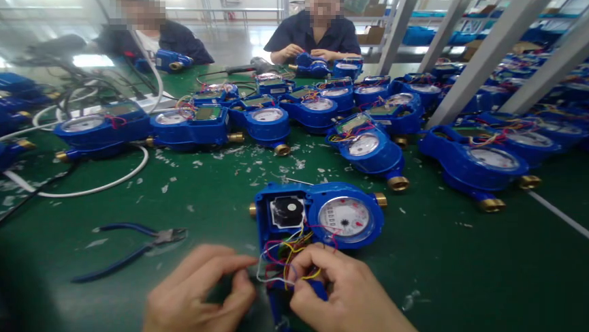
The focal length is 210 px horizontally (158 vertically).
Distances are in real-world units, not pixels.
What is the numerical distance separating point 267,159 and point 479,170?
353 millimetres

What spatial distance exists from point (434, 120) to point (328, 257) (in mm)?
438

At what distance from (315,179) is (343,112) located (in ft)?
0.810

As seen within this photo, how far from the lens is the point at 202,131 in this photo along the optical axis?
0.388 metres

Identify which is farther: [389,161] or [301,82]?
[301,82]

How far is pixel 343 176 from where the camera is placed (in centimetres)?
41.7

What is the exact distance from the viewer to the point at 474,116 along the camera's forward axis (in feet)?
1.392

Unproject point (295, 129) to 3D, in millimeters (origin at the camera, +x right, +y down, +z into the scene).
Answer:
(2, -127, 532)

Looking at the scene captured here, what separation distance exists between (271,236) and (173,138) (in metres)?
0.305

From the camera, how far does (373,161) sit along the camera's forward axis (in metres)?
0.347

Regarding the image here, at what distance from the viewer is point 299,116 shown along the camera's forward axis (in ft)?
1.521

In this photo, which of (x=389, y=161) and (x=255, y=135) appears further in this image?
(x=255, y=135)

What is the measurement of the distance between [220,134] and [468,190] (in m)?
0.450

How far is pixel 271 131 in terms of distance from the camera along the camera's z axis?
1.323 ft

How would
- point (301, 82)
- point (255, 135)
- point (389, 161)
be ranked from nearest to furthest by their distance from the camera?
point (389, 161), point (255, 135), point (301, 82)

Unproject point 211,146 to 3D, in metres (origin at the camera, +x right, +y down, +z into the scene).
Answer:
(-0.189, -0.061, 0.476)

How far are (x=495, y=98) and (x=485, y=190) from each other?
37.4 cm

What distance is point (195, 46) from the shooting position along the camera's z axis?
3.181 feet

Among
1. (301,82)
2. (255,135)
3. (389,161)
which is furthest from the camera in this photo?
(301,82)

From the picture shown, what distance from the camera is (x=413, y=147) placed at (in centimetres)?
47.0

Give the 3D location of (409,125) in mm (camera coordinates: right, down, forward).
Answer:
(239, -113, 425)

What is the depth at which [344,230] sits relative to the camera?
272 millimetres
